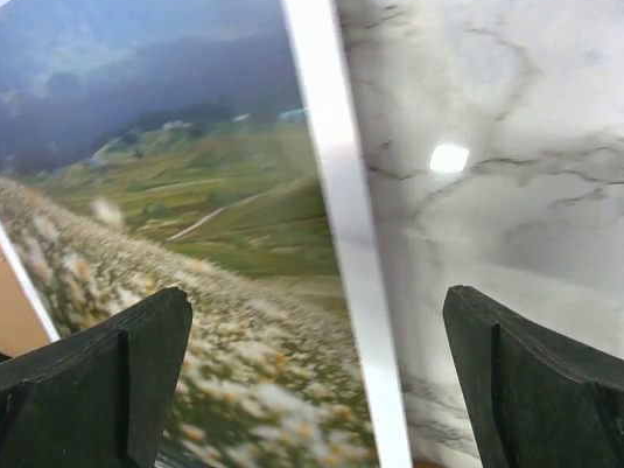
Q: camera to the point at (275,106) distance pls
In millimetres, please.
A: 167 mm
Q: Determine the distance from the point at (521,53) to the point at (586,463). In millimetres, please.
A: 110 mm
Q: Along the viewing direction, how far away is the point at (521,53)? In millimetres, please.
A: 129 mm
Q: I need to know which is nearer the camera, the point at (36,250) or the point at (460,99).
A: the point at (460,99)
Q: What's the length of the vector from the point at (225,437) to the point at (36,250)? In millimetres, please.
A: 174 mm
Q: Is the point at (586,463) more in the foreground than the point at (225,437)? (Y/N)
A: Y
